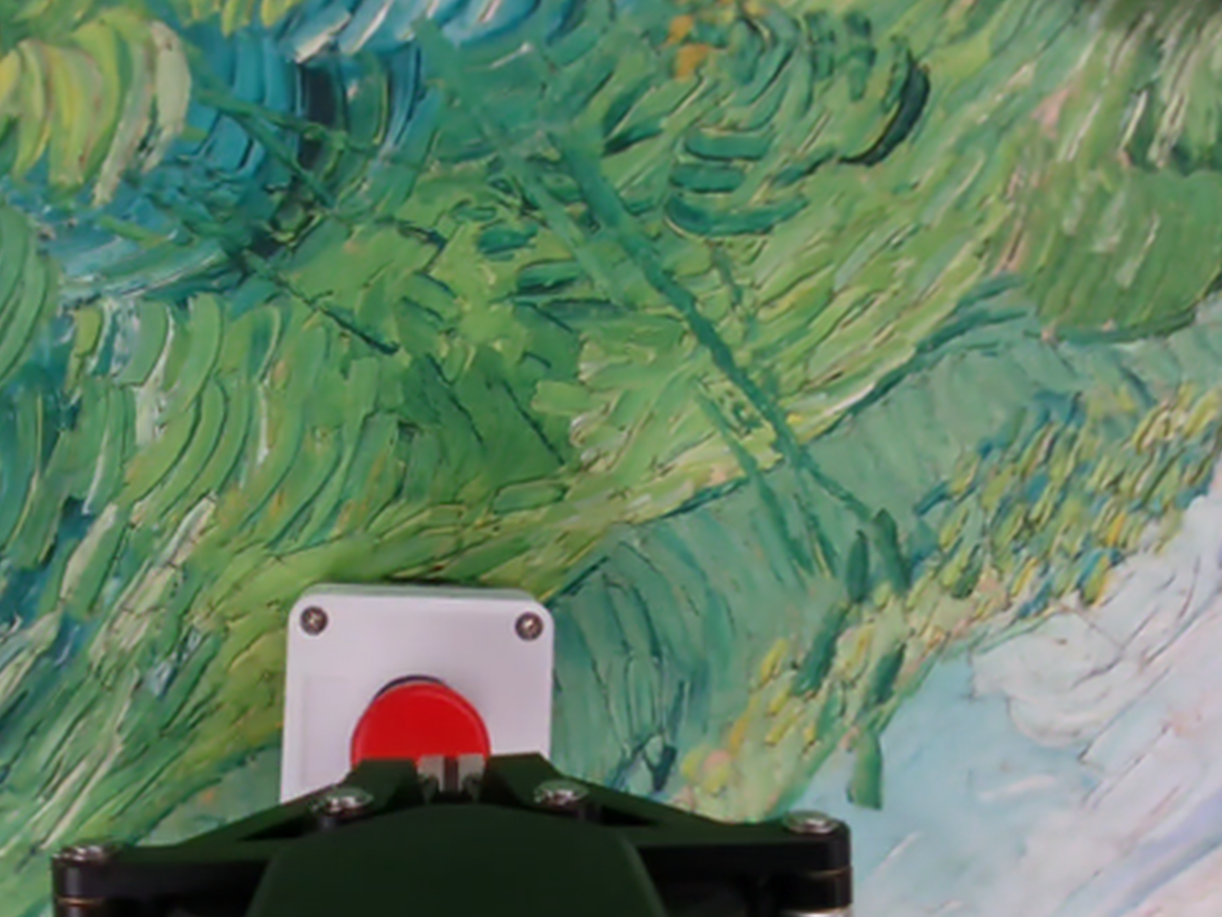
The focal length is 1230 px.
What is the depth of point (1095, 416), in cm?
41.0
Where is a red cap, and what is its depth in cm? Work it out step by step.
Location: (424, 719)
Edges: (358, 724), (477, 714)
Apparent span = √((477 − 358)² + (724 − 714)²) = 119 px
Real span ≈ 3.0 cm
Distance = focal length × real span / apparent span = 1230 × 3.0 / 119 = 31.0 cm
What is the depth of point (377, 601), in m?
0.331
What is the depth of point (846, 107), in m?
0.407
